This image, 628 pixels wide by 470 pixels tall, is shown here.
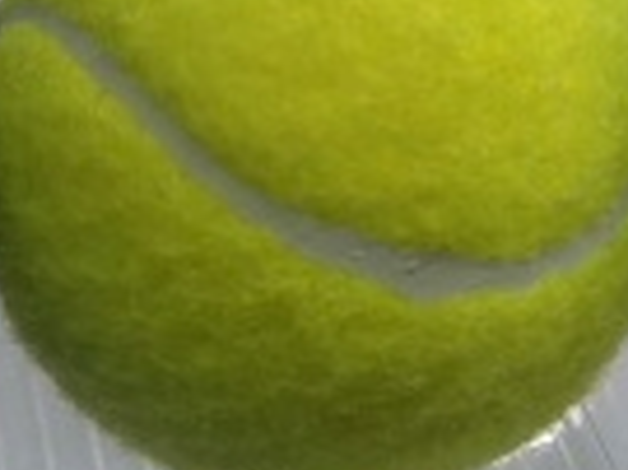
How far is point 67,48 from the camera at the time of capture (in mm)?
89

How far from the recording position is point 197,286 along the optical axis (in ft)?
0.279

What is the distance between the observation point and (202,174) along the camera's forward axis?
83 mm

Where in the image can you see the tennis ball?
(318,132)

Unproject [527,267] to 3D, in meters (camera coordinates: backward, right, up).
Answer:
(-0.087, 0.018, -0.003)

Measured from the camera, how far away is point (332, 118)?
81 mm

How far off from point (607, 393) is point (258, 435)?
17.7 centimetres

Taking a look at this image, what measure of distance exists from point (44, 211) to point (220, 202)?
0.060ft

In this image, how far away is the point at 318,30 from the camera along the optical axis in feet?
0.265

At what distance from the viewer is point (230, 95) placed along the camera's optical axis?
8.1 cm

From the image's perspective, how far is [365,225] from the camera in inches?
3.24

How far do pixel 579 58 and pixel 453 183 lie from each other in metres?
0.017

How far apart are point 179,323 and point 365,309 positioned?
0.63 inches

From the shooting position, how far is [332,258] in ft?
0.272

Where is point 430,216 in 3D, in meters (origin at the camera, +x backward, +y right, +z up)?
(-0.083, 0.009, 0.002)
